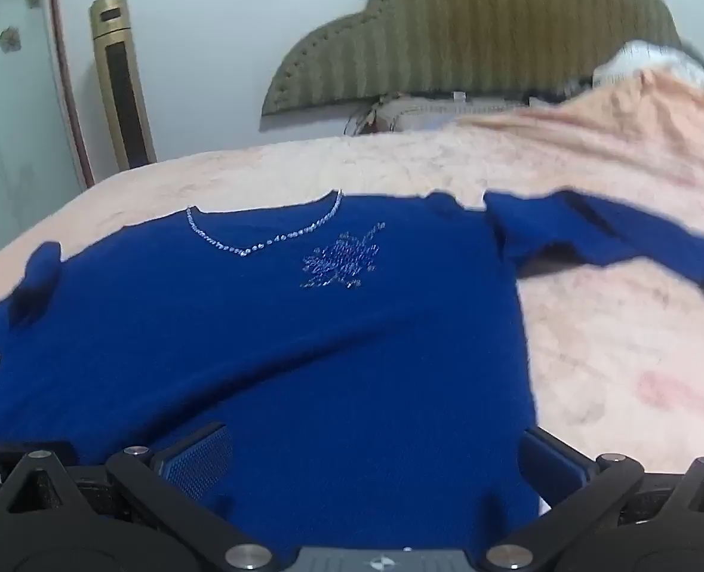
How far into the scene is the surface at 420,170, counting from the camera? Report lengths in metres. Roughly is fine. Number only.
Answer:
0.5
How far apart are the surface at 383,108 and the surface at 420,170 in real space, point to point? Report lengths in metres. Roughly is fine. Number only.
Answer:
0.9
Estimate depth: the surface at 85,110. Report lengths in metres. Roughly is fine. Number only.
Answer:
1.4
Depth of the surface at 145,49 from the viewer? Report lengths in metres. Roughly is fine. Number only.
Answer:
1.4
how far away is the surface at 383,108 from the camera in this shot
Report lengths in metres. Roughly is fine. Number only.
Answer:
1.4
